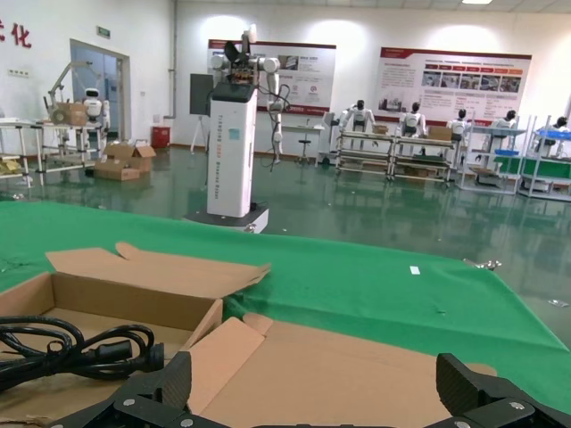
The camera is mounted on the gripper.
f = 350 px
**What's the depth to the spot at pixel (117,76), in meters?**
6.06

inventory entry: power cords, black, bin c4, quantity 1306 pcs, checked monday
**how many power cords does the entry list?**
The entry lists 1306 pcs.

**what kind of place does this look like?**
a robotics lab or workshop

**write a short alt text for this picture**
A black cable sits in an open cardboard box on a green-covered table, with several robots in the large room behind.

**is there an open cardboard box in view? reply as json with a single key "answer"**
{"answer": "yes"}

